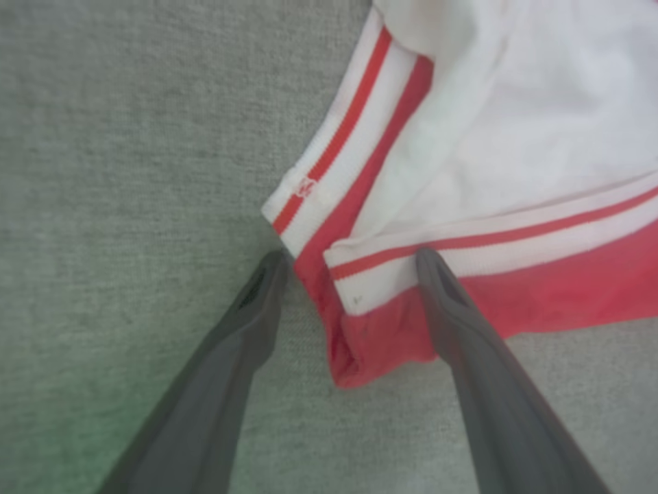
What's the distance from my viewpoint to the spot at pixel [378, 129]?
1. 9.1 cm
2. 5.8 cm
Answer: 1. 9.1 cm
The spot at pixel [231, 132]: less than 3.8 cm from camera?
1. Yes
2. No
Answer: 2. No
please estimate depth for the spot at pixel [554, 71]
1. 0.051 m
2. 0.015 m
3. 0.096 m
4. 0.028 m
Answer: 3. 0.096 m
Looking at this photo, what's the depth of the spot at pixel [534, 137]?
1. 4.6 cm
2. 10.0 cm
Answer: 2. 10.0 cm
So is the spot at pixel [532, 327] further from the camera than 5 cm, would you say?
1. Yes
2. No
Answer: 1. Yes
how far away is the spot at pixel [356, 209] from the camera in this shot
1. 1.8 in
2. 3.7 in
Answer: 2. 3.7 in
